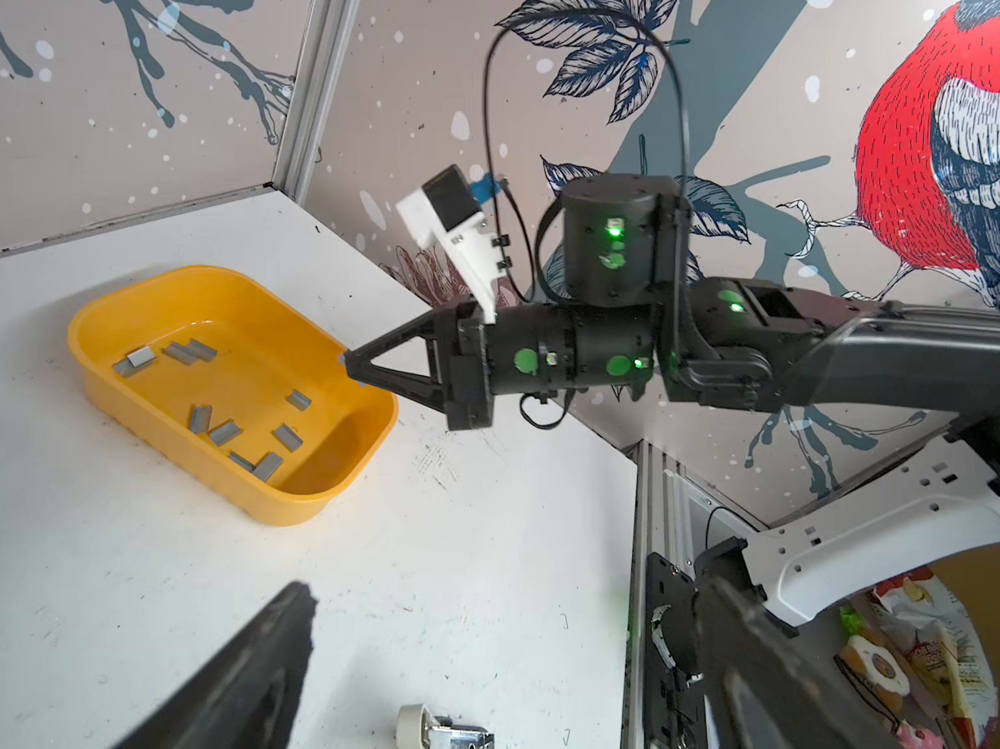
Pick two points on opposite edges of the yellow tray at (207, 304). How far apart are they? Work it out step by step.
Real size ≈ 16.8 cm
Opposite edges: (171, 459), (283, 303)
Size in the image = √((283 - 171)² + (459 - 303)²) = 192 px
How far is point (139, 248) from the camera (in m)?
0.486
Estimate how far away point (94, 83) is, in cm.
42.6
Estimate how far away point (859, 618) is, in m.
0.676
